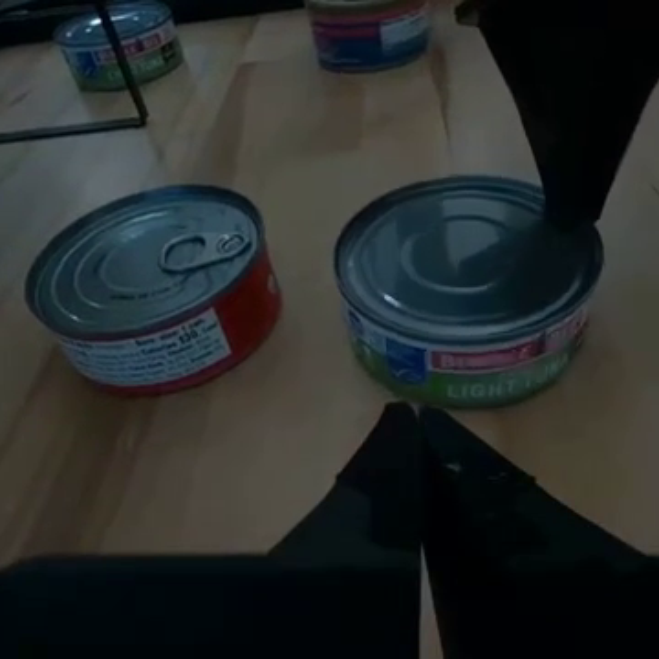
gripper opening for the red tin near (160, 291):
7.7 cm
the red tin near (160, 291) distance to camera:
19.9 cm
